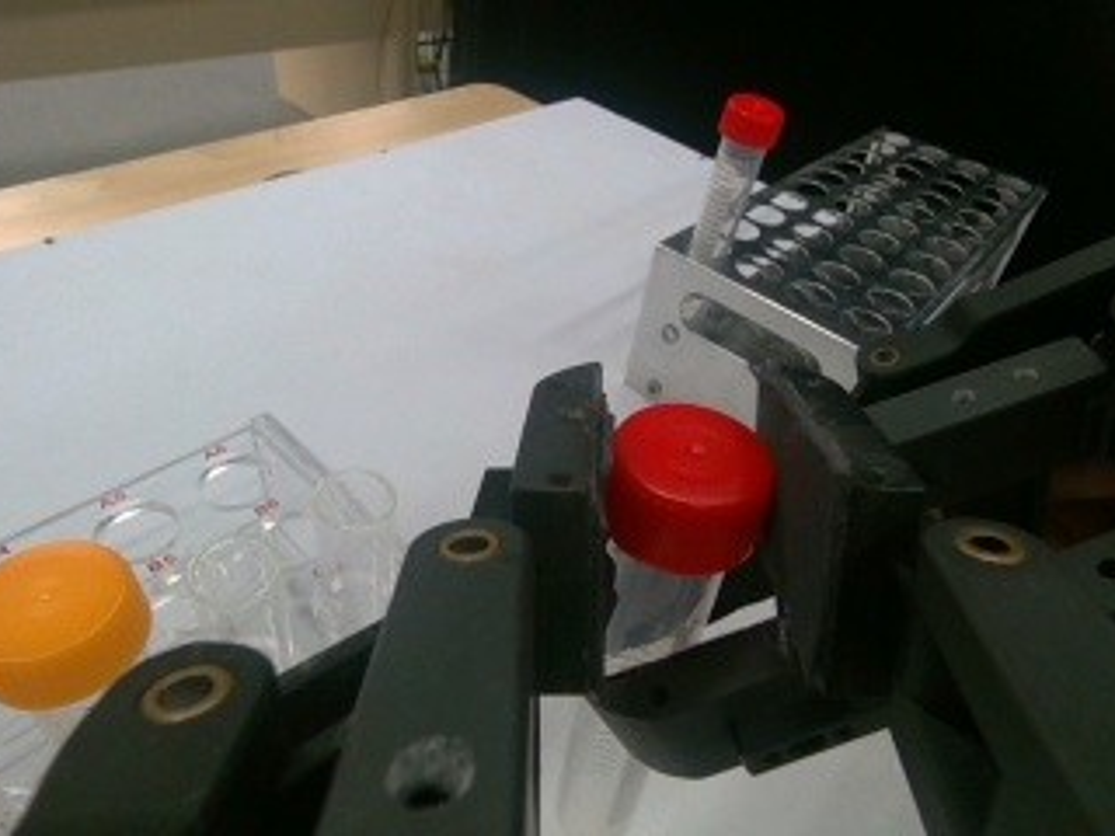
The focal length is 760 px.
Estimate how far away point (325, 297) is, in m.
0.365
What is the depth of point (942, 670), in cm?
7.1
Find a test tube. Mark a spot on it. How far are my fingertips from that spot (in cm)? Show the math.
Where the fingertips would meet: pixel (669, 431), depth ≈ 11.2 cm
Test tube: pixel (754, 113), depth ≈ 26.5 cm
Ahead = object depth − fingertip depth = 26.5 − 11.2 = 15.3 cm
Right of the fingertips ≈ 4.4 cm
Down from the fingertips ≈ -10.9 cm
Total distance = √(ahead² + right² + down²) = √(15.3² + 4.4² + (-10.9)²) = 19.3 cm
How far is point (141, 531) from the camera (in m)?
0.174
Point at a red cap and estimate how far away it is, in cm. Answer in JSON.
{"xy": [691, 461], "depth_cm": 8.9}
